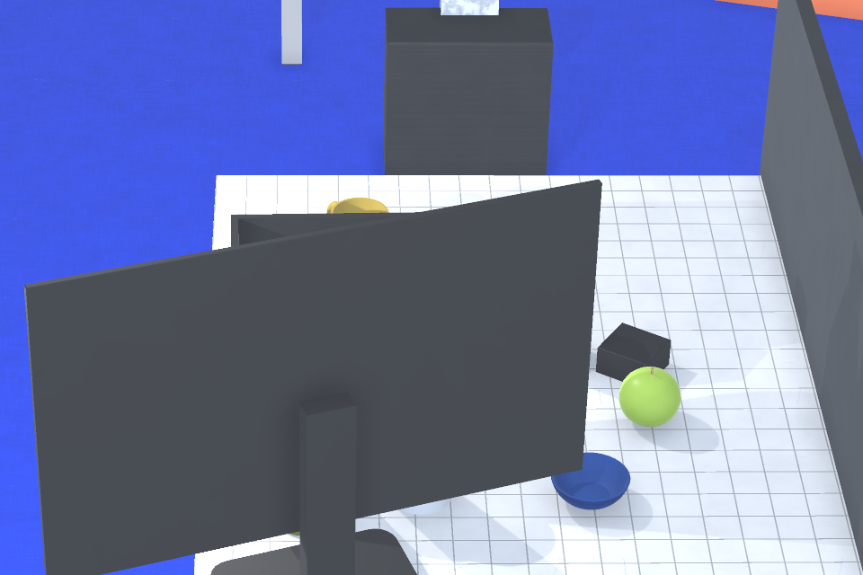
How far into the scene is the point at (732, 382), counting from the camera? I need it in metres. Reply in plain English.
Looks like 3.38 metres.
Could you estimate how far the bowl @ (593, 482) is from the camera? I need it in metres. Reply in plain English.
The camera is 3.20 metres from the bowl @ (593, 482).
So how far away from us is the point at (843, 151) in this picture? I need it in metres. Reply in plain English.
About 3.20 metres from the camera.
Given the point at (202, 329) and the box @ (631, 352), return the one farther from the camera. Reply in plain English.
The box @ (631, 352) is the farther one.
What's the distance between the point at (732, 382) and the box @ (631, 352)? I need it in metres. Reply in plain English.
About 0.13 metres.
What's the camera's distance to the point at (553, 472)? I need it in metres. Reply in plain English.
That's 3.04 metres.
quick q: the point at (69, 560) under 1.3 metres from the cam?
no
